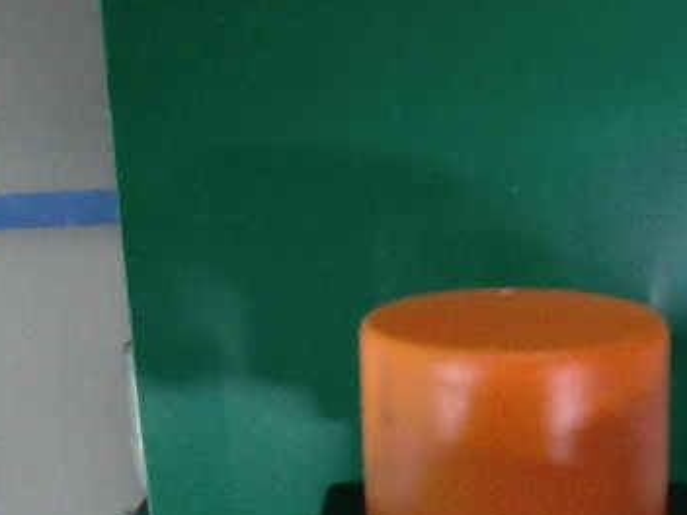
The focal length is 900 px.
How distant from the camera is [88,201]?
0.882ft

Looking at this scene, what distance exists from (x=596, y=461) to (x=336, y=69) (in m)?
0.095

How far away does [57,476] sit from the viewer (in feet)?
0.941

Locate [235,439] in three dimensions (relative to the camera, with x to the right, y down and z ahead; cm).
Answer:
(-2.3, 3.9, 19.9)

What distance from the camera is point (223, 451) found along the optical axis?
200 mm

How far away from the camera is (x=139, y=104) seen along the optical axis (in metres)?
0.186

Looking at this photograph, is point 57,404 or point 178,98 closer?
point 178,98

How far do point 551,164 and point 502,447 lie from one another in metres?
0.076

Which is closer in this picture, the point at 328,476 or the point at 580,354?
the point at 580,354

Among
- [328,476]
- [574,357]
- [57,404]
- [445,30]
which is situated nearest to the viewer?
[574,357]

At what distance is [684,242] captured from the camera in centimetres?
18.3

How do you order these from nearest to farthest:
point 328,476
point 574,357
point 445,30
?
point 574,357 → point 445,30 → point 328,476

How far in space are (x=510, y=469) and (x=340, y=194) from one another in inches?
3.09

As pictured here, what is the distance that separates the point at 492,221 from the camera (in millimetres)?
186

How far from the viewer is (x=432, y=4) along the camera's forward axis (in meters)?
0.178

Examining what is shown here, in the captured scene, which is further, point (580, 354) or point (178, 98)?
point (178, 98)

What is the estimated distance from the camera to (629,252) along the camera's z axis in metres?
0.184

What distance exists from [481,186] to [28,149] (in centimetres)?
14.4

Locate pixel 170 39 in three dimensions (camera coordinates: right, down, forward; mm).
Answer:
(-34, -44, 183)

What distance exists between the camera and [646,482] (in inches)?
5.19

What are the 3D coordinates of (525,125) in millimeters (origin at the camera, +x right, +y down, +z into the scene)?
(37, -27, 181)

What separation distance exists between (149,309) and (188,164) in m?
0.031

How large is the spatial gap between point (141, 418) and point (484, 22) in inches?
4.31
